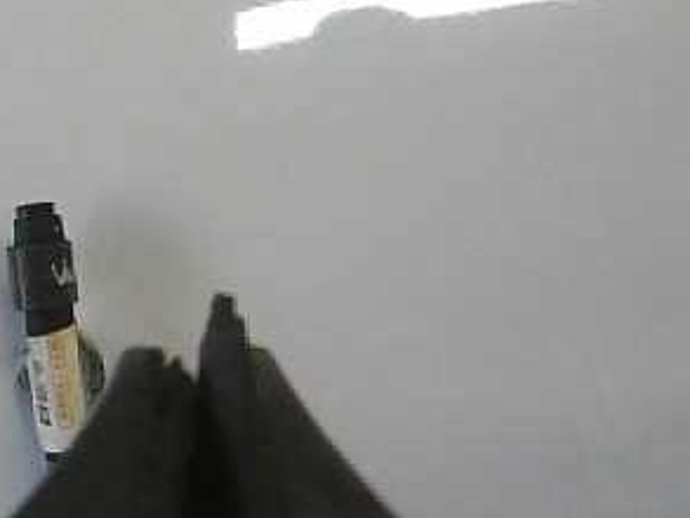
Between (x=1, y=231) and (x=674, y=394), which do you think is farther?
(x=674, y=394)

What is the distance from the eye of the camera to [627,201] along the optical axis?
1.363 feet

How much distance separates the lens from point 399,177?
15.94 inches

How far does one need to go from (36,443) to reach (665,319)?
0.222 metres

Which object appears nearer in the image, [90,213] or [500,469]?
[90,213]

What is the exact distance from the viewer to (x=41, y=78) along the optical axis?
38.5 cm

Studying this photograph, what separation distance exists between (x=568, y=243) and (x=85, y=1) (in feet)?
0.614

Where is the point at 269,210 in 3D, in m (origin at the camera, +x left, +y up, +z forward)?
(0.026, 0.017, 0.400)

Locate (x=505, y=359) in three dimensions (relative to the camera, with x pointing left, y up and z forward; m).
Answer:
(-0.055, -0.034, 0.416)

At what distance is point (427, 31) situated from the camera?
0.402 metres

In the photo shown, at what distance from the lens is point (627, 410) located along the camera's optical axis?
42.3 cm

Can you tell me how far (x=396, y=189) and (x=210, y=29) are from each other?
0.085 metres

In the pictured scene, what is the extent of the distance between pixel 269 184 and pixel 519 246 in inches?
3.51

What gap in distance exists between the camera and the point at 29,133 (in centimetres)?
38.6

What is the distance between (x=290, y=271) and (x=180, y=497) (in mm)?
304

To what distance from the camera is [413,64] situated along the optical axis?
402mm

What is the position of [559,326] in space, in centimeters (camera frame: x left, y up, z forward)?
(-7.3, -2.3, 41.7)

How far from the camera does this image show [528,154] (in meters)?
0.410

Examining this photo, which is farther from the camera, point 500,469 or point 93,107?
point 500,469

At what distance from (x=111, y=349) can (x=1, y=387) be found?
40 mm

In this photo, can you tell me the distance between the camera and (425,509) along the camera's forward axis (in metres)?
0.418
